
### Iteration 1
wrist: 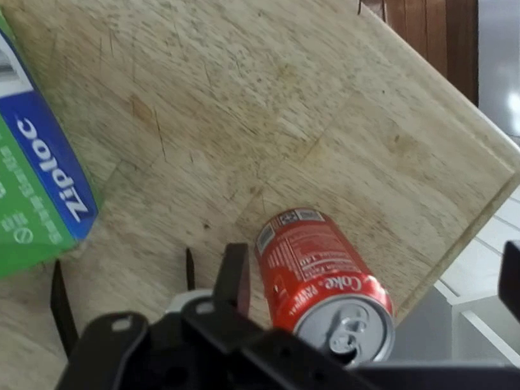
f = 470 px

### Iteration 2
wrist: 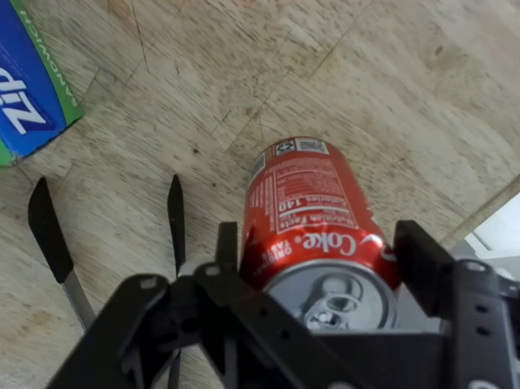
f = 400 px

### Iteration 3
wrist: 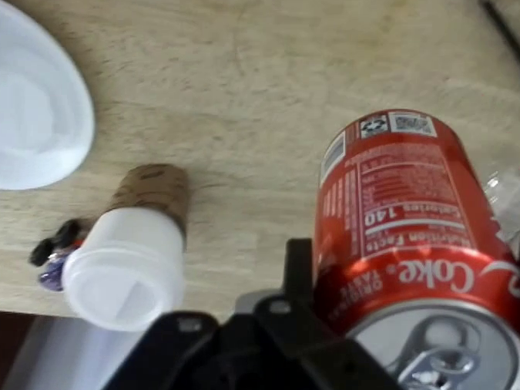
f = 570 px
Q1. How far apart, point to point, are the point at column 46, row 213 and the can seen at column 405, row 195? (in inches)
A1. 18.6 inches

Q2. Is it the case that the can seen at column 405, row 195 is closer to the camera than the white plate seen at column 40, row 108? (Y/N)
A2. Y

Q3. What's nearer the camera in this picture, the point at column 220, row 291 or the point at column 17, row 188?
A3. the point at column 17, row 188

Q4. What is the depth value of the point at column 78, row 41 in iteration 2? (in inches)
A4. 8.6 inches

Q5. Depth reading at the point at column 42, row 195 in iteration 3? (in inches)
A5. 21.4 inches

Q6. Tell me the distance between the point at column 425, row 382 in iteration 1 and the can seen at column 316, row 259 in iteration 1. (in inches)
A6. 6.3 inches

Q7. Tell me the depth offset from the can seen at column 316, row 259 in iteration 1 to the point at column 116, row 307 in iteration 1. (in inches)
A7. 3.7 inches

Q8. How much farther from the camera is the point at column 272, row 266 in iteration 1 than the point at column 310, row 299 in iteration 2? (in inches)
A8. 5.2 inches

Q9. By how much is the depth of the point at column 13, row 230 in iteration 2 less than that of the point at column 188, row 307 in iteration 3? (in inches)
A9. 14.6 inches

